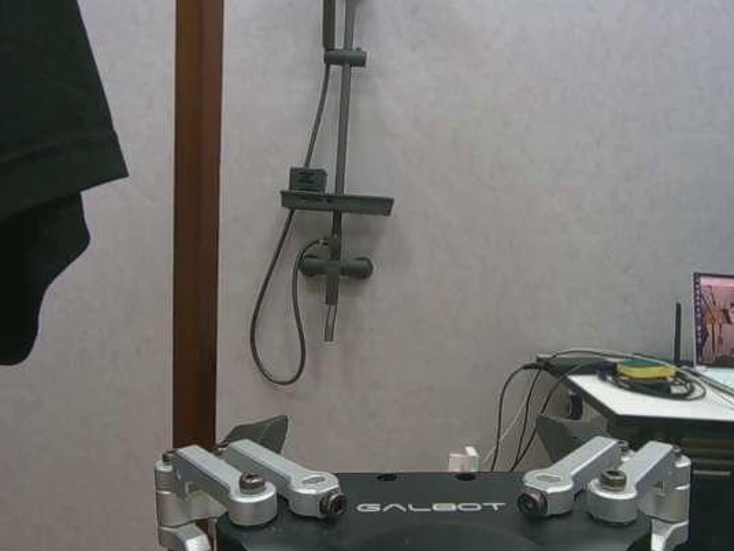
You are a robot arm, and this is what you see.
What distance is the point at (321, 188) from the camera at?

Maybe 1.37 m.

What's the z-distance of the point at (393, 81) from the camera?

1.45 m or so.

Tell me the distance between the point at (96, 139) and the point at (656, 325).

Approximately 1.57 m.

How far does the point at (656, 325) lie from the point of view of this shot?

Somewhere near 1.49 m.

